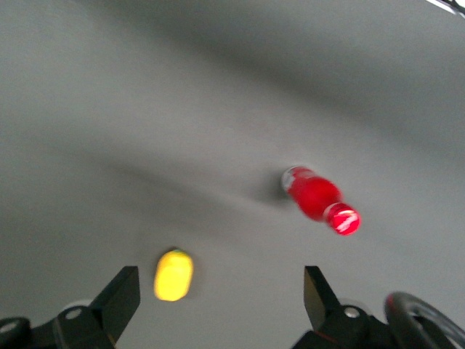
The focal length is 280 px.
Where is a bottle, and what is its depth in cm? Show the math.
Location: (318, 198)
Opposite edges: (306, 215), (335, 186)
Apparent size = √((335 - 306)² + (215 - 186)²) = 41 px
True size ≈ 4.5 cm
Depth = focal length · true size / apparent size = 280 · 4.5 / 41 = 30.7 cm
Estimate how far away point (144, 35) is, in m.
0.390
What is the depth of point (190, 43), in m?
0.396
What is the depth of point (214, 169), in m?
0.427
